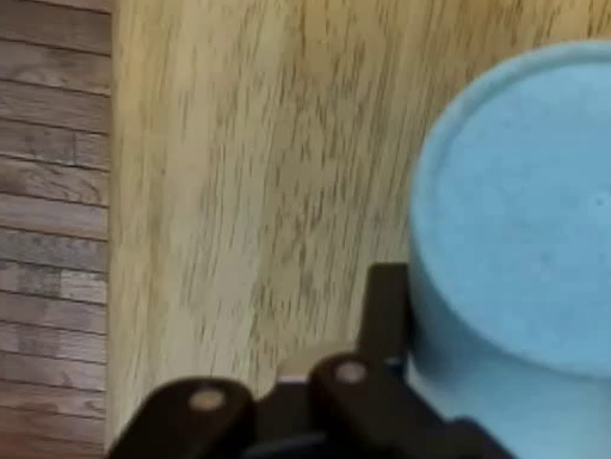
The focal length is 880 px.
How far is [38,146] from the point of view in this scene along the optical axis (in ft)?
4.29

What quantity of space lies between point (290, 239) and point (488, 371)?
0.472 ft

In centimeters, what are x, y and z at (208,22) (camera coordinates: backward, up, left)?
(-22.1, 5.1, 2.4)

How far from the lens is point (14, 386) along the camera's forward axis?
153.4 centimetres

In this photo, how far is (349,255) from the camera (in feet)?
0.83

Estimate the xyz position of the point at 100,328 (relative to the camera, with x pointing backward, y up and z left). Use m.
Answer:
(-1.459, -0.155, 0.319)

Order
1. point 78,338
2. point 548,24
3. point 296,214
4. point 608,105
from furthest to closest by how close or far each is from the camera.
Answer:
point 78,338
point 296,214
point 548,24
point 608,105

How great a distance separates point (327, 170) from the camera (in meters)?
0.24

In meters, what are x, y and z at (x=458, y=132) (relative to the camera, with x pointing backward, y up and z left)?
(-0.119, 0.013, -0.021)

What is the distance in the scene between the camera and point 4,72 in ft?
4.11

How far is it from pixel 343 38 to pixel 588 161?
0.390 feet

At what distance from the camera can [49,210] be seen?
4.461 ft

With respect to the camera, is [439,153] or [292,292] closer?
[439,153]

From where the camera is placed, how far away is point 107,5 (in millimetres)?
1192

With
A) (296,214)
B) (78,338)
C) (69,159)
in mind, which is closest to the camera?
(296,214)

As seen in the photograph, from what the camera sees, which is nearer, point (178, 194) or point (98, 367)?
point (178, 194)

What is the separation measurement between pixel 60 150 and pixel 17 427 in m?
0.54

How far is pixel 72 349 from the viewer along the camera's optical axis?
148.6 cm

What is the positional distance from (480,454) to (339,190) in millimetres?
152

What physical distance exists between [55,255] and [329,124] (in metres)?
1.23

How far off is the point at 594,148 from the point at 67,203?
1297 millimetres

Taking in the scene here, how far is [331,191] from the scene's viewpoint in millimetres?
242

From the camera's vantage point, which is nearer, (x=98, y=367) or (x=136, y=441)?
(x=136, y=441)
